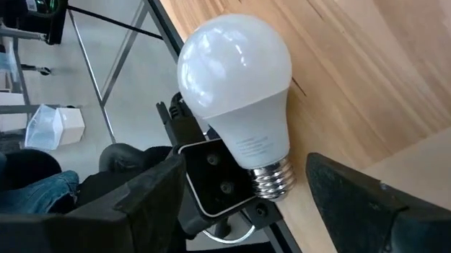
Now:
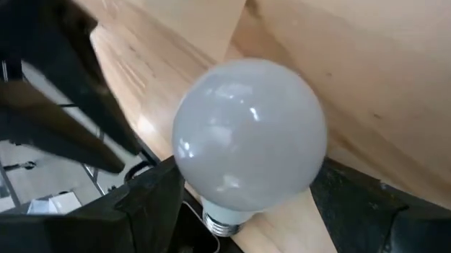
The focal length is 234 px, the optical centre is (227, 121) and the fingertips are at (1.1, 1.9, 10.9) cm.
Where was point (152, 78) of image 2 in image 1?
[237, 1]
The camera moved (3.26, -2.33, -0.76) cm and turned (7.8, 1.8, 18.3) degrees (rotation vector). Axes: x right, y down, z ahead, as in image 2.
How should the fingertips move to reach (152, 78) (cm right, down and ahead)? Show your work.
In image 1: (237, 1)
Lens distortion: small
With the camera's turn undone = (237, 1) rotated by (-7.8, -1.8, -18.3) degrees = (198, 42)
Shift in x = 198 - 152 = 46 px
Pixels from centre = 198 - 227 = -29 px
Depth = (focal length * move right - pixels from centre * move ahead) / shift = (234 * 3.26 - (-29) * (-0.76)) / 46 = (762.84 - 22.04) / 46 = 740.8 / 46 = 16.1 cm
Right of the camera = (x - centre x) * depth / focal length = (152 - 227) * 16.1 / 234 = -5.2 cm
Down from the camera = (y - centre y) * depth / focal length = (78 - 121) * 16.1 / 234 = -3.0 cm
From the fingertips = (right, down, depth) - fingertips = (-5.2, -3.0, 16.1) - (1.1, 1.9, 10.9) = (-6.3, -4.9, 5.2) cm
Would closing now pinch that exact spot? no
